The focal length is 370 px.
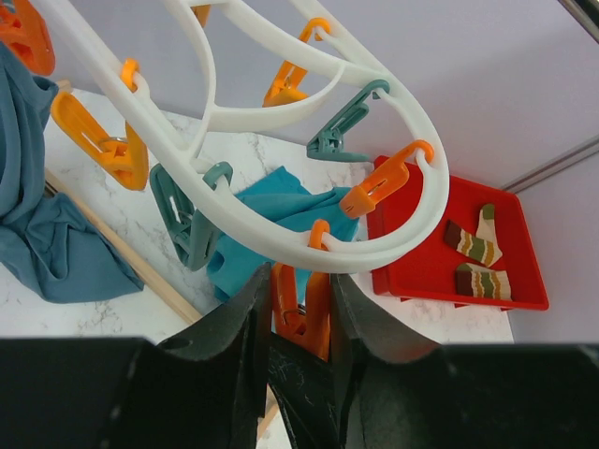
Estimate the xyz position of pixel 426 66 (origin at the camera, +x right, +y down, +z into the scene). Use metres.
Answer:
(0.200, -0.262, 0.598)

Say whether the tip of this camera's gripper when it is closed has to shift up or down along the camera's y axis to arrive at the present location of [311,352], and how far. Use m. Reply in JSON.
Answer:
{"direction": "down", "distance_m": 0.030}

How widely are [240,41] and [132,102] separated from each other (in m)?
0.498

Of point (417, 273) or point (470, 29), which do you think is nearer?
point (470, 29)

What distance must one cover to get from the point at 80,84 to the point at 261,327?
0.681 metres

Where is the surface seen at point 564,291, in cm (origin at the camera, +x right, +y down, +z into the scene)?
(57.9, 14.5, 80.7)

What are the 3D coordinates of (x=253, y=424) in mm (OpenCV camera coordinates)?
(-12, 48, 88)

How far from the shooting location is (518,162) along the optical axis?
857 millimetres

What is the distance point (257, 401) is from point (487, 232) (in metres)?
0.940

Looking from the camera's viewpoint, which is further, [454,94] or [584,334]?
[584,334]

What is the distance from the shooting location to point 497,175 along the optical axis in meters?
0.908

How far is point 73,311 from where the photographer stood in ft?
1.610

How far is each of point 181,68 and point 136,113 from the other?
54.8 cm

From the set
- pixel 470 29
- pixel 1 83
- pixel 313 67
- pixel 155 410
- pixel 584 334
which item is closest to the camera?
pixel 155 410

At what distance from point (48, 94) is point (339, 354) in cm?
39.4

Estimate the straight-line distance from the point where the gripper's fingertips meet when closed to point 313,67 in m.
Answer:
0.100

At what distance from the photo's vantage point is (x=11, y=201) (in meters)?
0.388

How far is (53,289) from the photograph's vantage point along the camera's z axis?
481 mm

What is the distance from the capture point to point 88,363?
0.109 feet

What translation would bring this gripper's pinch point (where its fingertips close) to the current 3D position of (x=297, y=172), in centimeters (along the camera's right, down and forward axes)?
(-1.4, -12.7, 59.4)

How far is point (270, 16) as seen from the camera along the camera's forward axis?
51.4 centimetres

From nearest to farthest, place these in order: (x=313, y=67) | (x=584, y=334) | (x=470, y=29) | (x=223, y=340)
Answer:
(x=223, y=340) → (x=313, y=67) → (x=470, y=29) → (x=584, y=334)

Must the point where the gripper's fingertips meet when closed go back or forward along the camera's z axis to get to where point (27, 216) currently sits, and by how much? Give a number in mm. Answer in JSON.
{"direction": "forward", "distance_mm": 304}

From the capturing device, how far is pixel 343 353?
3.53 inches

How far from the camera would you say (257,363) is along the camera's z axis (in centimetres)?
9.5

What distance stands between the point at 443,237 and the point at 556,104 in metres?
0.341
